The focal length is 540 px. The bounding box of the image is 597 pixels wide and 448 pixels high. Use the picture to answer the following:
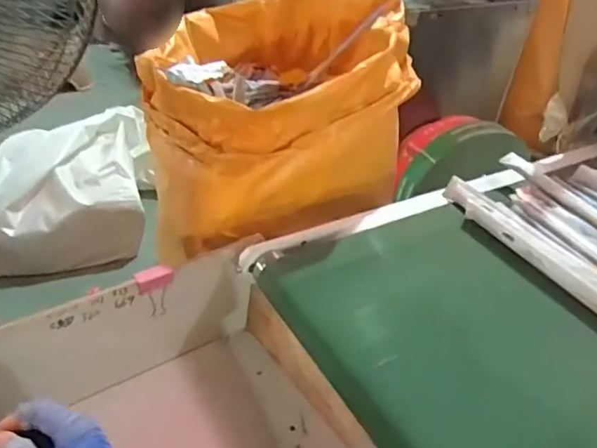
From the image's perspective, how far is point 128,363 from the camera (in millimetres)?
625

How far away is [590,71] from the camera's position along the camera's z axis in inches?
32.02

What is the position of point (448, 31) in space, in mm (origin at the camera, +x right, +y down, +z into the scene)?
(548, -704, 2000)

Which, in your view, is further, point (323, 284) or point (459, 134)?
point (459, 134)

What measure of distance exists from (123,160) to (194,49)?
0.697 m

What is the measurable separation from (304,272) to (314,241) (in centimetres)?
5.4

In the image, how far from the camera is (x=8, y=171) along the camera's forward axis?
4.726 ft

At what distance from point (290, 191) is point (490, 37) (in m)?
1.600

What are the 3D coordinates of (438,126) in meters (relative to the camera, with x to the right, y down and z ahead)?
(0.400, -0.278, 1.563)

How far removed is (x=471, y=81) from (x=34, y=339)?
198.6 cm

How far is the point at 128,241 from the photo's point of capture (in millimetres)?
1499

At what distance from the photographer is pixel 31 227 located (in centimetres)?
136.7

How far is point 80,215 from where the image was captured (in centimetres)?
141.3

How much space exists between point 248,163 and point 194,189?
0.107 meters

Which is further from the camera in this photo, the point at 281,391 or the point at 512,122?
the point at 512,122

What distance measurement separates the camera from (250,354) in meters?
0.675

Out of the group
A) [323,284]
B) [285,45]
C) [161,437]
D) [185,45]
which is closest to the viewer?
[323,284]

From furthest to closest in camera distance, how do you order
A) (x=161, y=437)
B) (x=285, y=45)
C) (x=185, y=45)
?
(x=285, y=45) → (x=185, y=45) → (x=161, y=437)

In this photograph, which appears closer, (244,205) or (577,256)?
(577,256)

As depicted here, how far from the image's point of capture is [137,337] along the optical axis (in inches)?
24.11

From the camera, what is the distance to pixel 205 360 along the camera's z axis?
26.47 inches

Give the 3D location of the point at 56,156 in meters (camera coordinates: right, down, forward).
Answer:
(-0.678, -0.188, 1.498)

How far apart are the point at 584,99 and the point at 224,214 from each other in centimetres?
57.0
